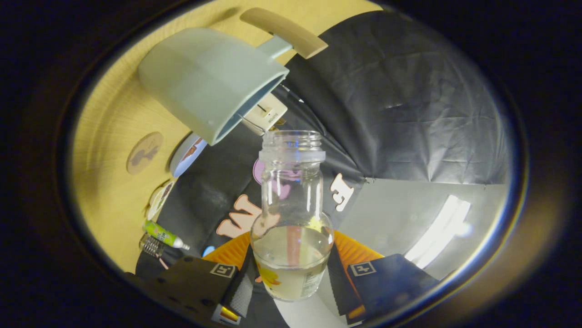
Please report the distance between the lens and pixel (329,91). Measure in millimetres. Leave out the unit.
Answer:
771
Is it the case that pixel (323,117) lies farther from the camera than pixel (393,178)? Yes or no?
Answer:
No.
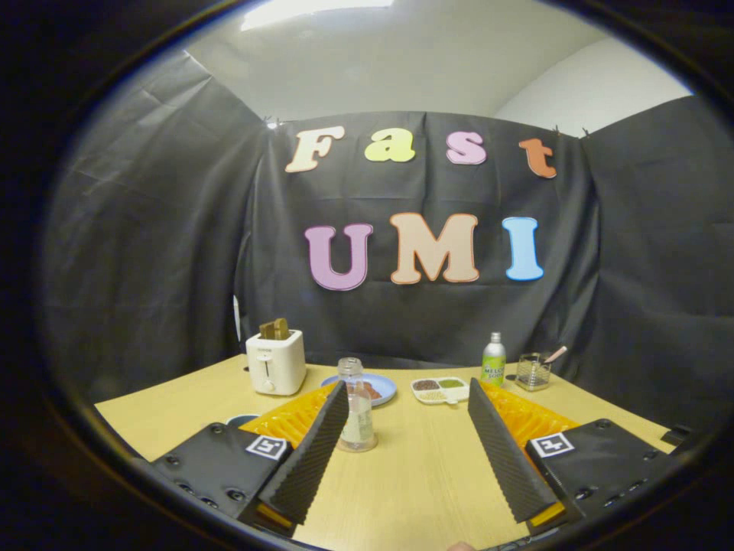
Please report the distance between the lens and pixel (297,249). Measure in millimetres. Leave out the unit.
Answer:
1105
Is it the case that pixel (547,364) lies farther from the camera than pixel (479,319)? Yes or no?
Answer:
No.
